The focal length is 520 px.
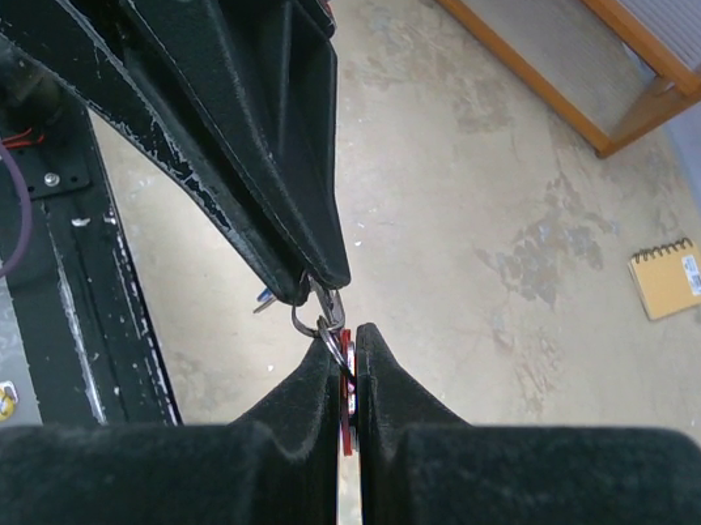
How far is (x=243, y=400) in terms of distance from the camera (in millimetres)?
515

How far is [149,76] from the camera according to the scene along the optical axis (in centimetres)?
12.0

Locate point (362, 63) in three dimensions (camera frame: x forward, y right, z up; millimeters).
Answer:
(630, 15, 242)

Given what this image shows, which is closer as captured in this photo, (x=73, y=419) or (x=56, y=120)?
(x=73, y=419)

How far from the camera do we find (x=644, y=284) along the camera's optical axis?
63.6cm

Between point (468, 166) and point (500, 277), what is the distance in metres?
0.141

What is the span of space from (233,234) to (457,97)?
22.69 inches

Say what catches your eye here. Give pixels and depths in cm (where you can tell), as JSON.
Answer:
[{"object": "red-tagged key", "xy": [345, 384], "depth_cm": 10.2}, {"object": "keyring", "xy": [309, 321]}]

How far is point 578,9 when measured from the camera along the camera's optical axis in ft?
2.362

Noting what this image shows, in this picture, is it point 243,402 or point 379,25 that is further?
point 379,25

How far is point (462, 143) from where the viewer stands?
0.635m

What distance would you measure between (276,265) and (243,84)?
0.149 feet

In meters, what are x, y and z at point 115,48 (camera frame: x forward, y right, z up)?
(0.117, -0.053, 0.048)

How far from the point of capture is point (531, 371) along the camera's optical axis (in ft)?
1.927

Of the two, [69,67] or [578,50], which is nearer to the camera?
[69,67]

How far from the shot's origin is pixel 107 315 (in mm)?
502

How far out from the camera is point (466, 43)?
0.669 m

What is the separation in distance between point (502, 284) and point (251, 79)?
1.714ft
